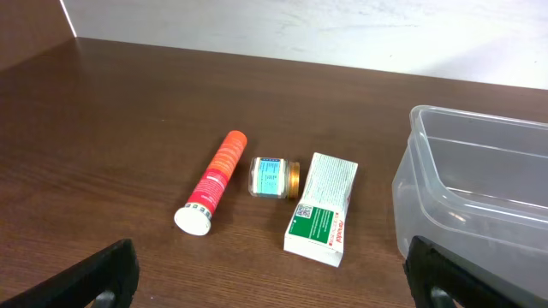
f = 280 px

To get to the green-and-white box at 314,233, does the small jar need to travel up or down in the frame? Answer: down
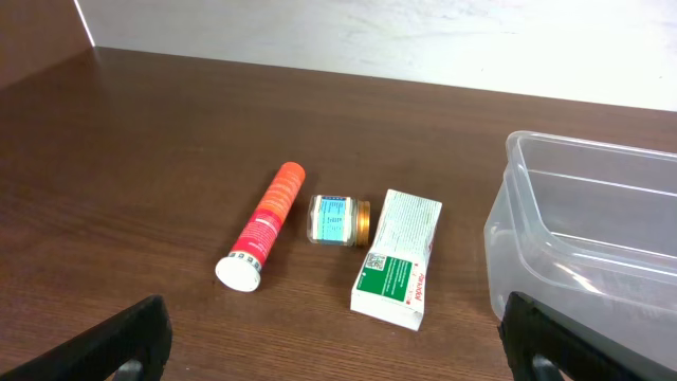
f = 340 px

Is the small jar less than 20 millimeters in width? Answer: nope
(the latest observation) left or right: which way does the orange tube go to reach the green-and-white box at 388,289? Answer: right
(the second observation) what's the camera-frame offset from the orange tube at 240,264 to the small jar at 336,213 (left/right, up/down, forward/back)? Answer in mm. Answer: 71 millimeters right, then 36 millimeters up, then 31 millimeters forward
